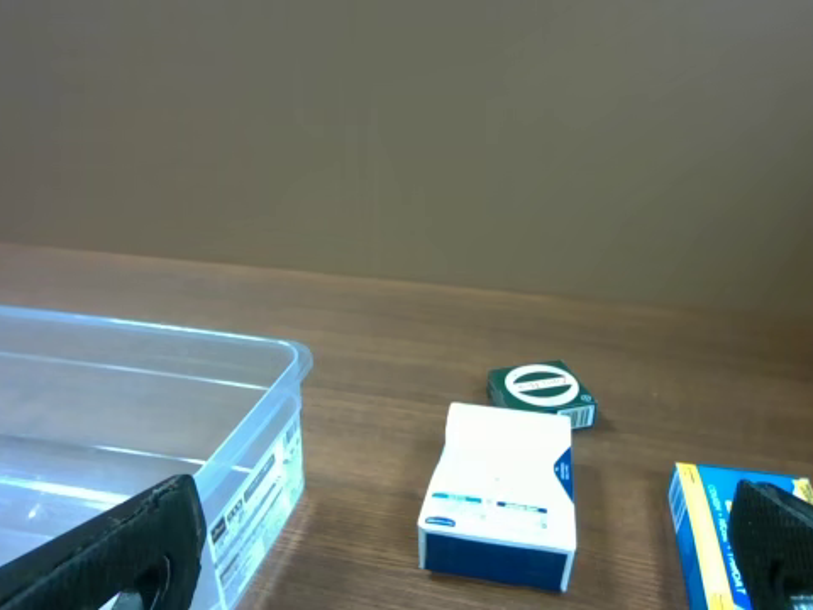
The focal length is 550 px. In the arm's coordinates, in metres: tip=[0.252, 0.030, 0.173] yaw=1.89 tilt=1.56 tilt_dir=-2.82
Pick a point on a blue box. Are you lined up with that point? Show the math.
Blue box: pixel (702, 483)
Where the gripper would land if it went straight down: below the picture
Offset right in the picture: about 0.138 m
Offset up in the picture: about 0.181 m
Picture right, in the arm's axes = (cos(yaw), sin(yaw)) = (cos(1.89), sin(1.89)) = (-0.314, 0.949)
Picture up, in the arm's axes = (-sin(yaw), cos(yaw)) = (-0.949, -0.314)
Move = offset right * picture right + offset up * picture up = 0.138 * (-0.314, 0.949) + 0.181 * (-0.949, -0.314) = (-0.215, 0.074) m
Target = tip + move = (0.252, 0.030) + (-0.215, 0.074) = (0.037, 0.104) m
Distance to move = sqrt((-0.215)^2 + 0.074^2) = 0.227 m
Lined up (within 0.02 m)? 0.227 >= 0.02, so no
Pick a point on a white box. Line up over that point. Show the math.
White box: pixel (498, 514)
Where the gripper would land if it went straight down: below the picture
Offset right in the picture: about 0.014 m
Offset up in the picture: about 0.146 m
Picture right, in the arm's axes = (cos(yaw), sin(yaw)) = (cos(1.89), sin(1.89)) = (-0.314, 0.949)
Picture up, in the arm's axes = (-sin(yaw), cos(yaw)) = (-0.949, -0.314)
Move = offset right * picture right + offset up * picture up = 0.014 * (-0.314, 0.949) + 0.146 * (-0.949, -0.314) = (-0.143, -0.033) m
Target = tip + move = (0.252, 0.030) + (-0.143, -0.033) = (0.109, -0.003) m
Distance to move = sqrt((-0.143)^2 + (-0.033)^2) = 0.147 m
Lined up already (within 0.02 m)? 0.147 >= 0.02, so no
